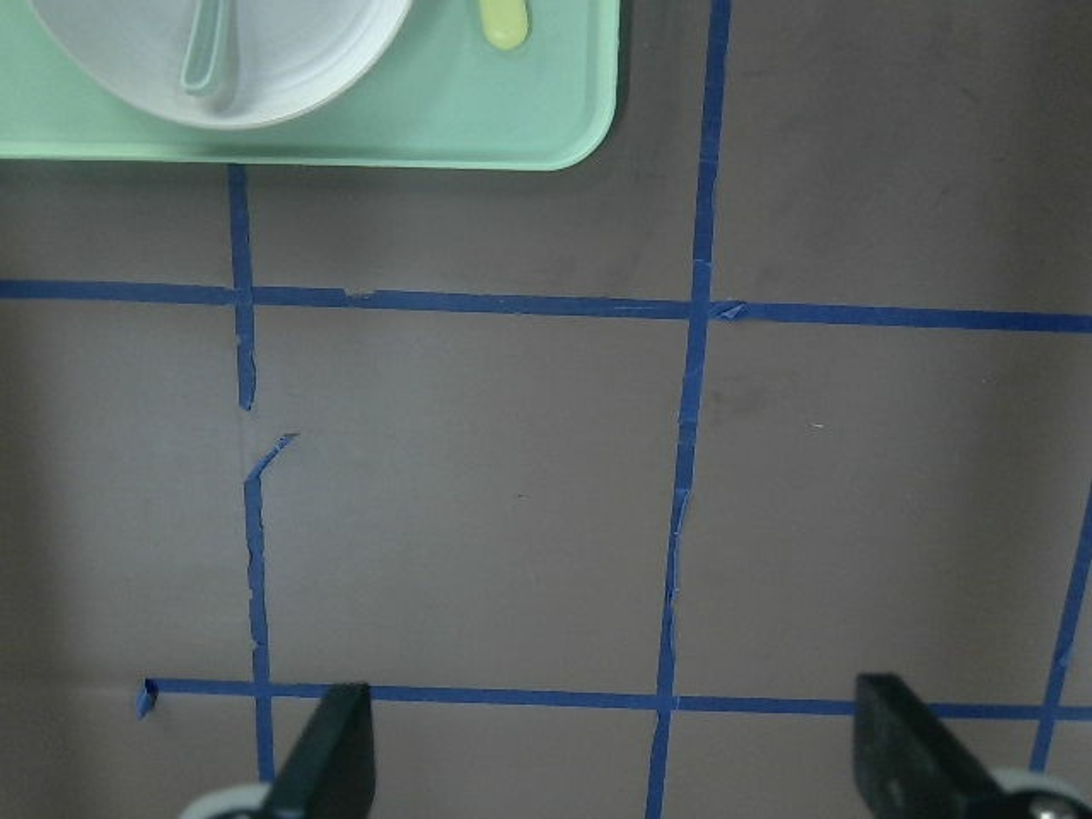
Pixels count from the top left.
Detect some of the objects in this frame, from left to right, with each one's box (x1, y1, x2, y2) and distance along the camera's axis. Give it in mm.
- light green tray: [0, 0, 619, 171]; 396 mm
- white bowl: [29, 0, 413, 130]; 392 mm
- light green spoon: [181, 0, 235, 97]; 390 mm

